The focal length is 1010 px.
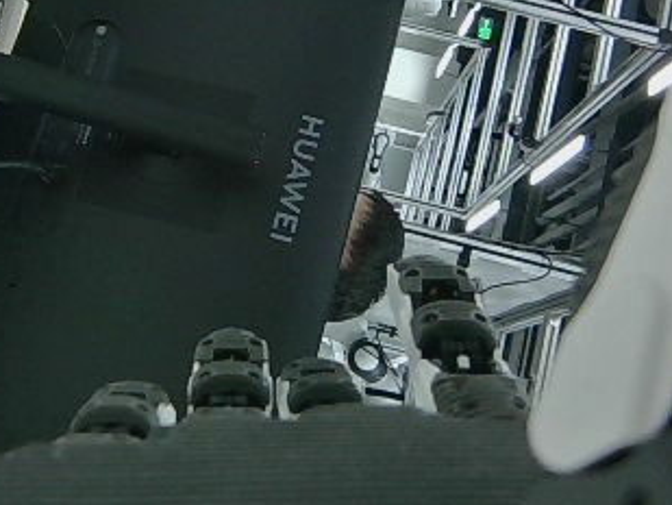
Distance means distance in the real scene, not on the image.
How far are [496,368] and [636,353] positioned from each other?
122 millimetres

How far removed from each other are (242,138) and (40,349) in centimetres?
23.0

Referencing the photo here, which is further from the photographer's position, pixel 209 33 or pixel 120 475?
pixel 209 33

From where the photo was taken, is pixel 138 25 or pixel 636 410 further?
pixel 138 25

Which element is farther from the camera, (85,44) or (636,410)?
(85,44)

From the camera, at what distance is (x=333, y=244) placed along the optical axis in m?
0.799

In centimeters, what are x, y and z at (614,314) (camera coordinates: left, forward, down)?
(-2.5, 9.4, 0.5)

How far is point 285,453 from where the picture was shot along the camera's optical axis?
0.343ft

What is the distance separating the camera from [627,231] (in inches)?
3.83

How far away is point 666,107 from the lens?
100 mm

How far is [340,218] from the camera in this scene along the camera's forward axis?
0.802 m

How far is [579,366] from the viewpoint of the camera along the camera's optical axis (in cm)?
9.6

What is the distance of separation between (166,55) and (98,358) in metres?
0.256

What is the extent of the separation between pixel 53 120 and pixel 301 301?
10.11 inches

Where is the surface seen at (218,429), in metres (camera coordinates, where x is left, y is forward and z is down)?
(0.013, 0.111, 0.019)

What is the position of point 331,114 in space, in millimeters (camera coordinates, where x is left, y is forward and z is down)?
(3, 817, -112)

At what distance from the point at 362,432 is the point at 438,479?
0.038 ft

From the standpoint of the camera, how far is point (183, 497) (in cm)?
9.8

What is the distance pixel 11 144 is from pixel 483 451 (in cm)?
77.6

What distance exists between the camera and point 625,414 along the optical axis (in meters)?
0.090

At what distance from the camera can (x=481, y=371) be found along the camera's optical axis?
20.7 centimetres
